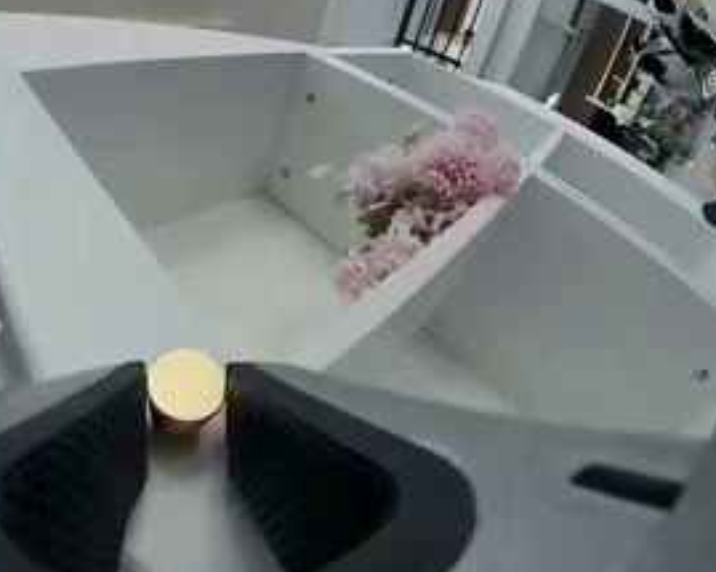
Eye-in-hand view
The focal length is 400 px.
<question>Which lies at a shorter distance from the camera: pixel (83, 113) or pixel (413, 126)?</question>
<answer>pixel (83, 113)</answer>
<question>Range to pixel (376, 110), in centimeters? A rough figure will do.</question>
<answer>49 centimeters</answer>
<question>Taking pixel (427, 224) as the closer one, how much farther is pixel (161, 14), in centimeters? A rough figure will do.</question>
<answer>345 centimeters</answer>
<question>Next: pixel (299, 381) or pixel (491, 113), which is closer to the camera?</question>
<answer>pixel (299, 381)</answer>
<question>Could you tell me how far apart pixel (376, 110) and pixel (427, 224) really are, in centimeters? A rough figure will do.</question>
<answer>23 centimeters</answer>
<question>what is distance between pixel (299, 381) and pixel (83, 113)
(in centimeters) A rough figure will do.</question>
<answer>33 centimeters</answer>
